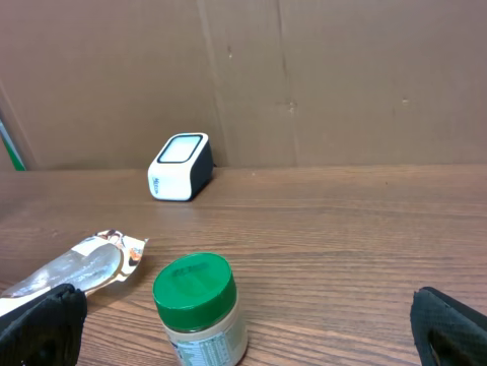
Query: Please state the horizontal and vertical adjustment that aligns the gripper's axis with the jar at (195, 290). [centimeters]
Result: 4.7 cm to the left, 11.1 cm down.
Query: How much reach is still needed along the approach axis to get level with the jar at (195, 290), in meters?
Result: Approx. 0.125 m.
